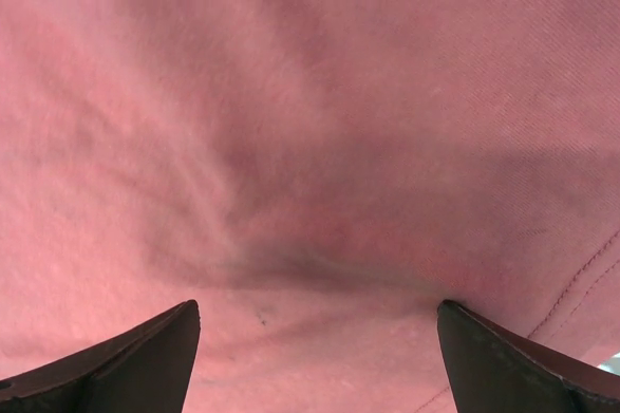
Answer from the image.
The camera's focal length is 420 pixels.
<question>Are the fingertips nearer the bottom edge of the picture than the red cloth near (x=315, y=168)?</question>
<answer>yes</answer>
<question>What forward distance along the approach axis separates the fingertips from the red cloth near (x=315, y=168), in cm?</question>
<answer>2 cm</answer>
